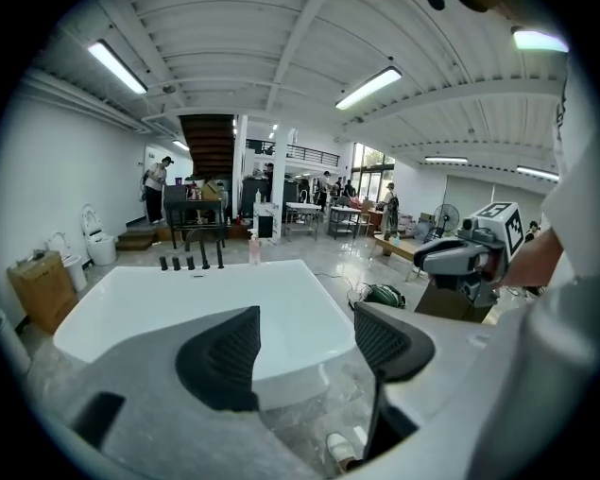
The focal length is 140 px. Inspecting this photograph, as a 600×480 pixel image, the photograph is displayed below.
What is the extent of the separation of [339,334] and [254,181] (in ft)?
10.067

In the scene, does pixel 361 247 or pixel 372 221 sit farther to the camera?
pixel 372 221

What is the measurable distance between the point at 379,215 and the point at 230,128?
4672mm

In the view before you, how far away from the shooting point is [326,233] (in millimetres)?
3959

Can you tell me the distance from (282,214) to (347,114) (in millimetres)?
2687

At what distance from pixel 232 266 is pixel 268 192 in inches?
101.32

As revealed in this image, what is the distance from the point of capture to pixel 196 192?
232.5 cm

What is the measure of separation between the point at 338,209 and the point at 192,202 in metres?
3.016

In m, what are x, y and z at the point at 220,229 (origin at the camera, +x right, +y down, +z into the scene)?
(-1.403, -0.189, 2.336)

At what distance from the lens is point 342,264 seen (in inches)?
90.97

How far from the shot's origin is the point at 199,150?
2.986 m

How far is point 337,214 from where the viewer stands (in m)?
3.408

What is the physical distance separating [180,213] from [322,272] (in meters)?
2.866

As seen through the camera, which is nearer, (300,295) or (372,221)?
(300,295)

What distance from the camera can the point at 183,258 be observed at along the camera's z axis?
1.907 metres

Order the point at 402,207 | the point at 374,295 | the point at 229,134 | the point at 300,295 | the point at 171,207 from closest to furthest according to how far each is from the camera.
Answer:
the point at 300,295 → the point at 374,295 → the point at 171,207 → the point at 229,134 → the point at 402,207

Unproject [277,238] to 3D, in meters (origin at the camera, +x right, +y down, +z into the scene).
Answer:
(-0.451, -0.028, 2.811)

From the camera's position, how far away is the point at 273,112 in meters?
2.299

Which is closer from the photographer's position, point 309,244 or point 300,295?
point 300,295

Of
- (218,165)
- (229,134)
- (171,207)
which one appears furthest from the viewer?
(218,165)

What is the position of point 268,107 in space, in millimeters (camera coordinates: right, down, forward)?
(-609, -2533, 2093)

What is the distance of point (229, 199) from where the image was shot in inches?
126.83

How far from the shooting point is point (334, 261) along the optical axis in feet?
7.827
